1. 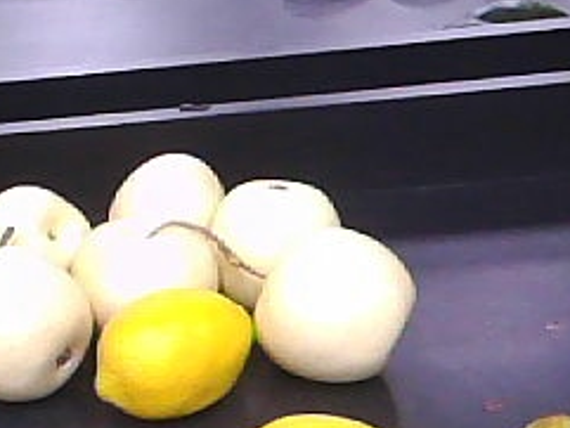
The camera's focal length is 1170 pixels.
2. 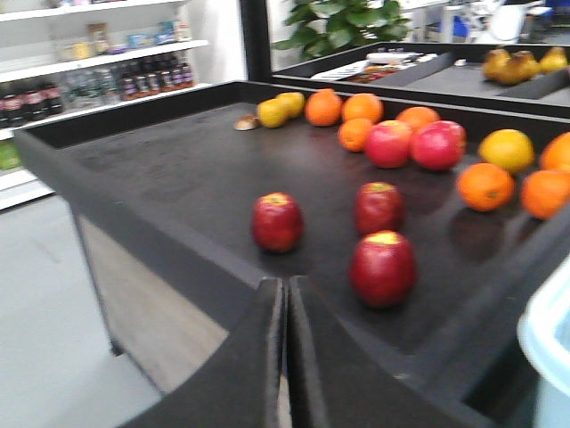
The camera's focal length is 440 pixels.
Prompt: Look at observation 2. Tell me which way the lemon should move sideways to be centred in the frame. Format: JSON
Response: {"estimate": "left"}

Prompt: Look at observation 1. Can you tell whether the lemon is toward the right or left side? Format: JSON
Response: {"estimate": "left"}

